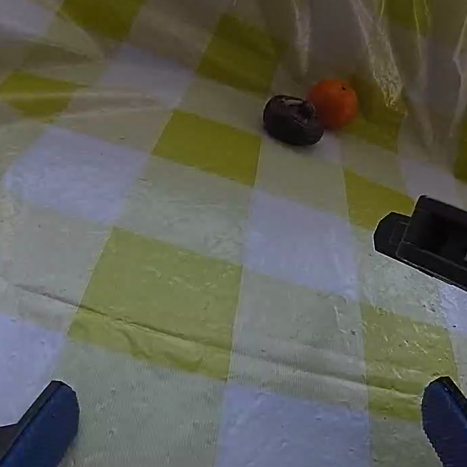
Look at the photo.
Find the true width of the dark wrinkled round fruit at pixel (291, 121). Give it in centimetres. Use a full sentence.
Side to side, the width of the dark wrinkled round fruit at pixel (291, 121) is about 4.1 cm.
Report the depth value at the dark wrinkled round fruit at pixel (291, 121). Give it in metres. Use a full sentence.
Along the camera's viewing axis, the dark wrinkled round fruit at pixel (291, 121) is 0.251 m out.
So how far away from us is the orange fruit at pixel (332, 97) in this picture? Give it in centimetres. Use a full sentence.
From the lens, the orange fruit at pixel (332, 97) is about 28.0 cm away.
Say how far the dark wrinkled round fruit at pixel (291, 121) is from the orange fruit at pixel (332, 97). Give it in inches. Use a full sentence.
The distance from the dark wrinkled round fruit at pixel (291, 121) to the orange fruit at pixel (332, 97) is 2.1 in.
